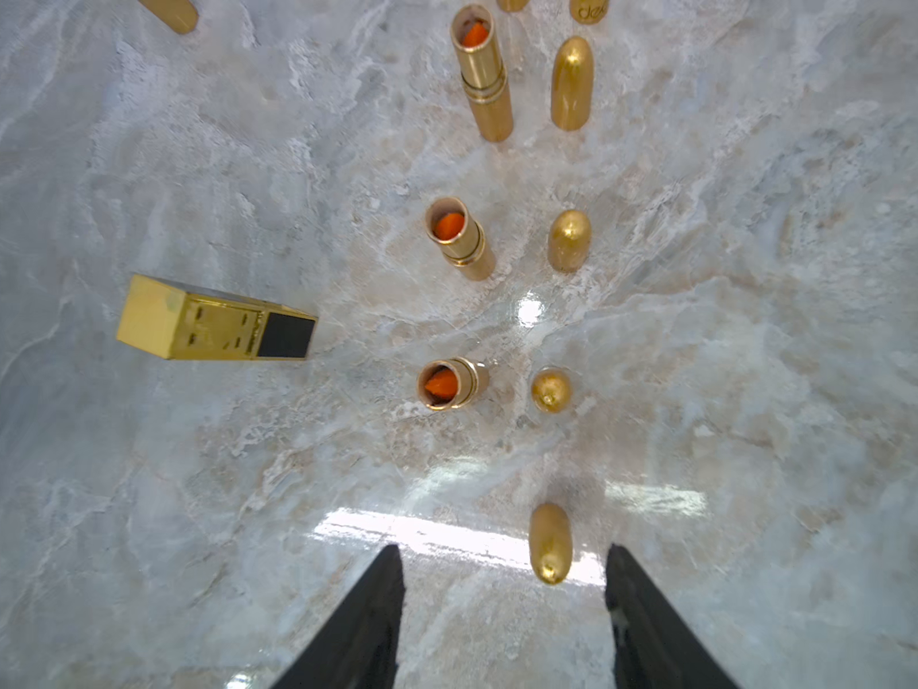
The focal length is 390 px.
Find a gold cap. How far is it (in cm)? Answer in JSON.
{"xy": [551, 542], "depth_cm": 15.5}
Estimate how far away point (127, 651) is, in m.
0.207
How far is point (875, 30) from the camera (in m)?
0.179
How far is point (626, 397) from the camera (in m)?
0.185
